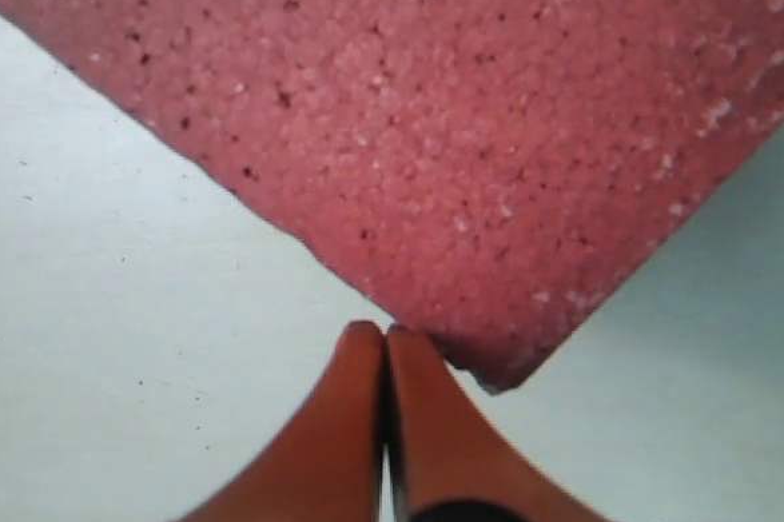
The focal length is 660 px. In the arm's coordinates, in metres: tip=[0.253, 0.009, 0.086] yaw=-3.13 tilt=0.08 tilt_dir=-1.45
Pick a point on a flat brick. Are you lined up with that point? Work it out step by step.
Flat brick: pixel (418, 107)
Going straight down, the gripper lands at: (384, 215)
Offset right in the picture: about 0.006 m
Offset up in the picture: about 0.048 m
Picture right, in the arm's axes = (cos(yaw), sin(yaw)) = (cos(-3.13), sin(-3.13)) = (-1.000, -0.012)
Picture up, in the arm's axes = (-sin(yaw), cos(yaw)) = (0.012, -1.000)
Move = offset right * picture right + offset up * picture up = 0.006 * (-1.000, -0.012) + 0.048 * (0.012, -1.000) = (-0.005, -0.048) m
Goal = tip + move = (0.253, 0.009) + (-0.005, -0.048) = (0.248, -0.039) m
Length of the move = sqrt((-0.005)^2 + (-0.048)^2) = 0.048 m
Lined up (within 0.02 m)? 0.048 >= 0.02, so no
